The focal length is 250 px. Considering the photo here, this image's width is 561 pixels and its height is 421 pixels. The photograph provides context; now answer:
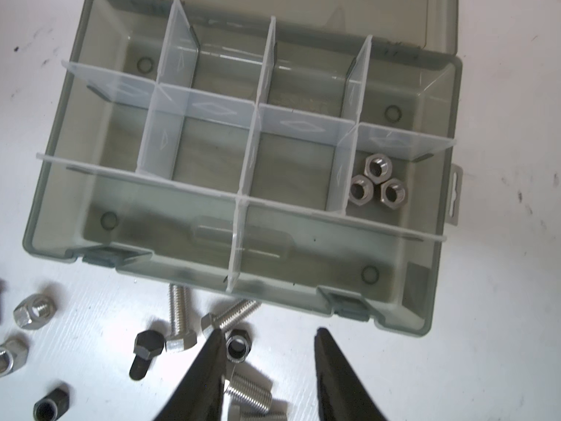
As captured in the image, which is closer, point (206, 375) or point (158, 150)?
point (206, 375)

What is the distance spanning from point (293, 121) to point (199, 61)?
0.373 ft

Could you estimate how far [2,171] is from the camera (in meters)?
0.218

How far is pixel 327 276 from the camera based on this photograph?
22.6 cm

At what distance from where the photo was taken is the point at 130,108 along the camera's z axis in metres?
0.222

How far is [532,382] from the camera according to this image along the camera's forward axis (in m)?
0.232

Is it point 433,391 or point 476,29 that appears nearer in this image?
point 433,391

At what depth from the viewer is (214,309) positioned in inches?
8.65

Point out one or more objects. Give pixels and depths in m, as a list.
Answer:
- open grey organizer case [50,200]: 0.180 m

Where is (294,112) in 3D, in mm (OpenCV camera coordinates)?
(10, -66, 177)

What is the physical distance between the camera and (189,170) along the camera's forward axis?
222 millimetres

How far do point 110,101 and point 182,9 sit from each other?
0.101 m

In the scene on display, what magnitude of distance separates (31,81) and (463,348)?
470 millimetres

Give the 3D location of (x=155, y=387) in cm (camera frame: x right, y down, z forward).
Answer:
(-11.0, 14.4, 21.2)

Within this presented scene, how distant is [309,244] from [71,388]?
24.0 centimetres

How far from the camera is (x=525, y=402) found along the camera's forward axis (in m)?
0.230

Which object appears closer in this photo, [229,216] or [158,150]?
[158,150]

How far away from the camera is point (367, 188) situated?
0.221 metres
